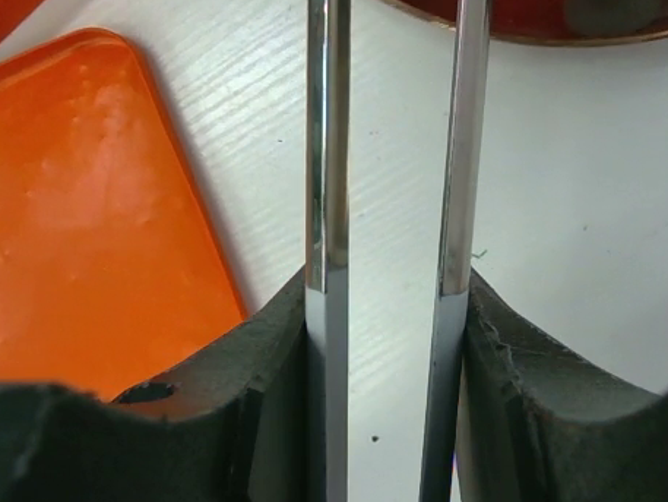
### Suppose another picture is butted against this photo's right edge. Is the orange box at <2, 223> nearer that shared border than the opposite edge?
no

### Which way does the orange box at <2, 223> travel if it's shoved outward, away from the photo's middle, right or left?
left

